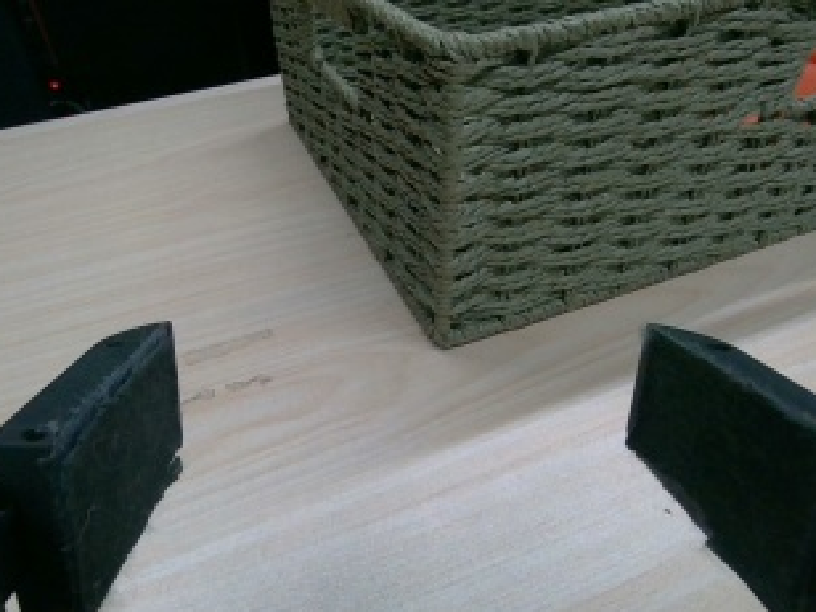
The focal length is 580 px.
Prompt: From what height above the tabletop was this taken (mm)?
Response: 181 millimeters

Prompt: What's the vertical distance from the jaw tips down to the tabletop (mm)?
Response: 98 millimeters

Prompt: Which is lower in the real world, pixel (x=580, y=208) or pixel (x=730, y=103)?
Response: Pixel (x=580, y=208)

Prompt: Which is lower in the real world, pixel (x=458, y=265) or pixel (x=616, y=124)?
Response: Pixel (x=458, y=265)

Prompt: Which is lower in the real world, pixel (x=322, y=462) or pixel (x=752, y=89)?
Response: Pixel (x=322, y=462)

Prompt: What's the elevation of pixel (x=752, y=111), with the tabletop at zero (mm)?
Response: 76 millimeters

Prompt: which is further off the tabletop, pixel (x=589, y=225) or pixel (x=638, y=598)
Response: Pixel (x=589, y=225)

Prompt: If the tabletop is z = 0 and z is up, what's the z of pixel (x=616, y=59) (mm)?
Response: 108 millimeters

